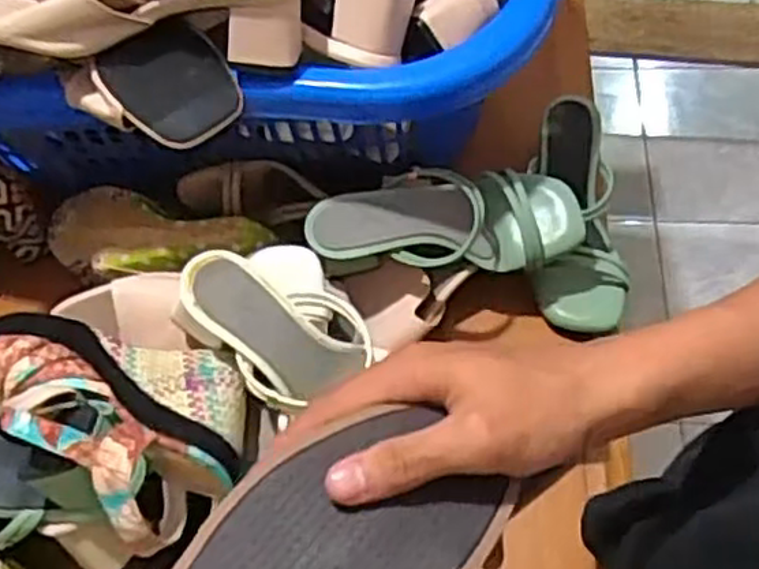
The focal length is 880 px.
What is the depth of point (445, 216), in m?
0.690
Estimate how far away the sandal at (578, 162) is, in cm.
78.8
